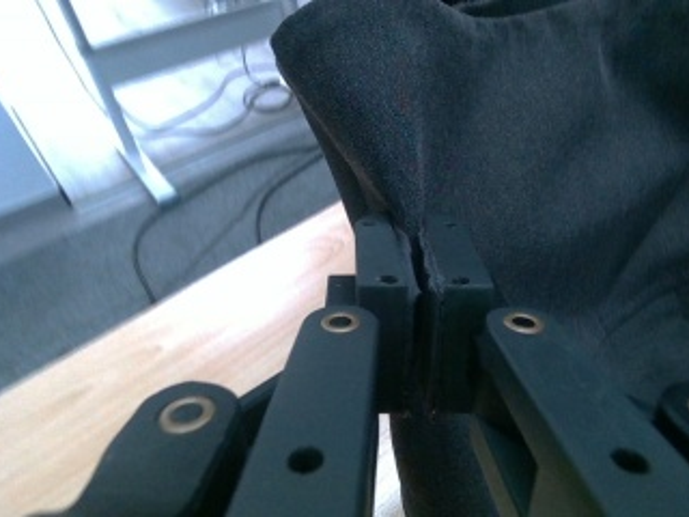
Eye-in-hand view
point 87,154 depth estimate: 181.9 centimeters.
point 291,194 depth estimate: 161.6 centimeters.
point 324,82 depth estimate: 11.1 centimeters.
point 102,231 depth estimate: 154.9 centimeters.
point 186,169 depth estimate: 177.5 centimeters.
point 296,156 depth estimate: 177.4 centimeters.
